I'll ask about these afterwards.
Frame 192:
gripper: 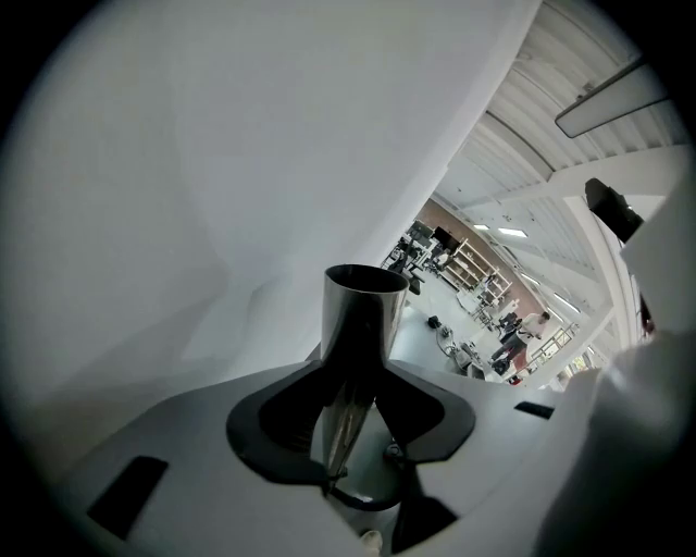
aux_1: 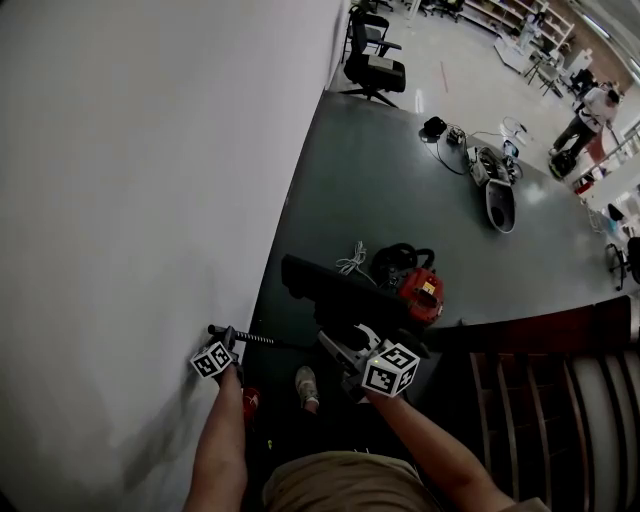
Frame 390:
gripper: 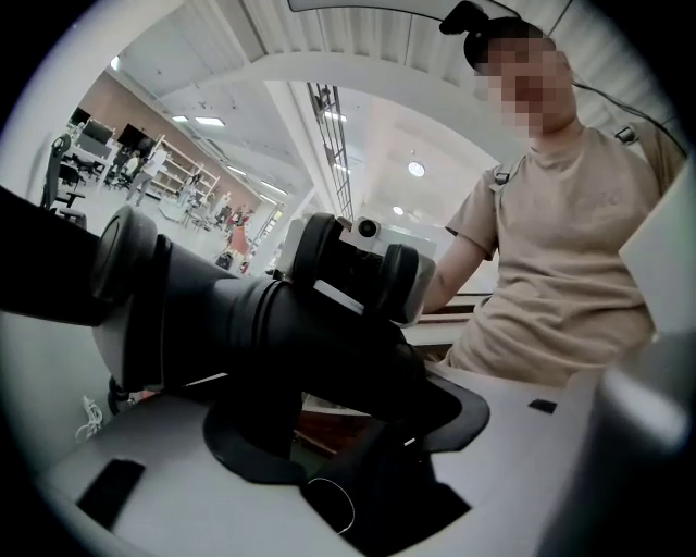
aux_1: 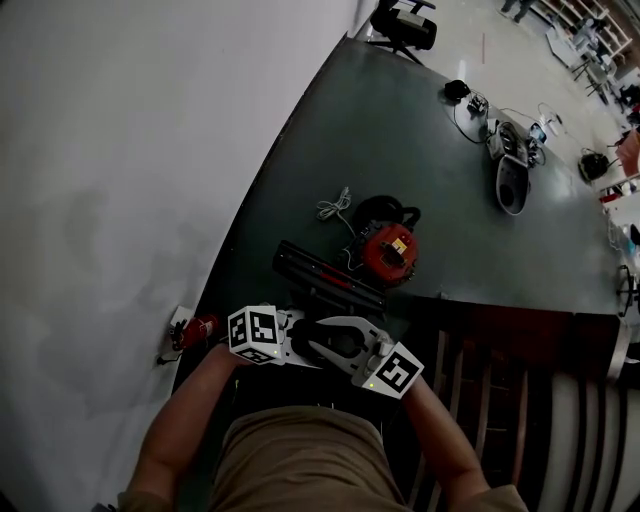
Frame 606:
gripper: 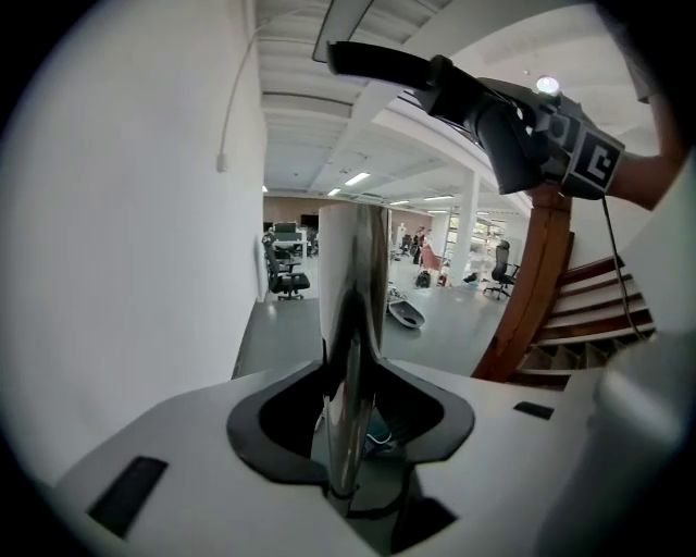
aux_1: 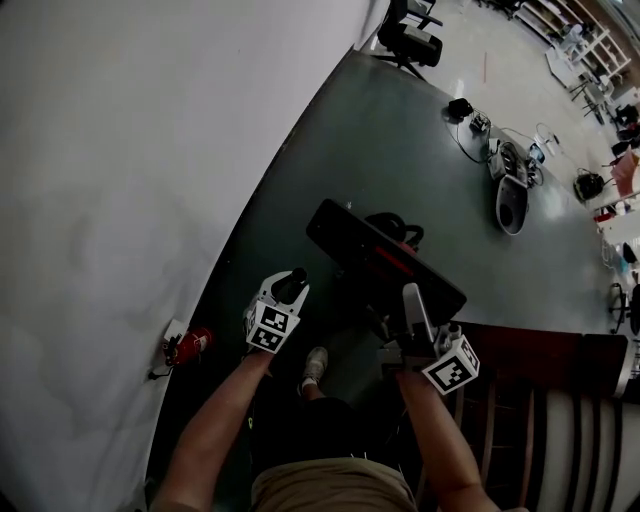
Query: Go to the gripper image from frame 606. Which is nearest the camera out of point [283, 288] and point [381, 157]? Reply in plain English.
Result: Should be point [283, 288].
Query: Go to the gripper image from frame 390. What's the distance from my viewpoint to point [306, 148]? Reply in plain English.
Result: Somewhere near 7.7 feet.
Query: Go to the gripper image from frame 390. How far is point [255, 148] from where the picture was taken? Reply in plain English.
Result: Roughly 9.9 feet from the viewpoint.
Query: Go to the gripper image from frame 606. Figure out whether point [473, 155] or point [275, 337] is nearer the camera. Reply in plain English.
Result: Closer: point [275, 337]
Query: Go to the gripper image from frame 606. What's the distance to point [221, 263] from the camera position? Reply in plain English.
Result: Looks like 3.0 feet.
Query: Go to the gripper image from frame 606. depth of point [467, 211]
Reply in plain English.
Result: It's roughly 9.1 feet from the lens.
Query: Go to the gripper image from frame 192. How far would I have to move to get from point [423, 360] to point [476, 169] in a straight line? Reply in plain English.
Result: I get 12.5 feet.
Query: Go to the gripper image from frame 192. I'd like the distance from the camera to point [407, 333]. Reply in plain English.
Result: Its depth is about 5.3 feet.
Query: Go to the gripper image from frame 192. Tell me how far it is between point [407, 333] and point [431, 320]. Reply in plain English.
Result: Close to 2.0 feet.
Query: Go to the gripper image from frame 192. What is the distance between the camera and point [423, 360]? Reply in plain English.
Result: Close to 4.6 feet.
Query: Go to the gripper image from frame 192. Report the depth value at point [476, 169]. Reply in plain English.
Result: I'd estimate 8.1 feet.
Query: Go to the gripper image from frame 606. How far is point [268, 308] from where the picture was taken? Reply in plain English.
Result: I'd say 6.2 feet.
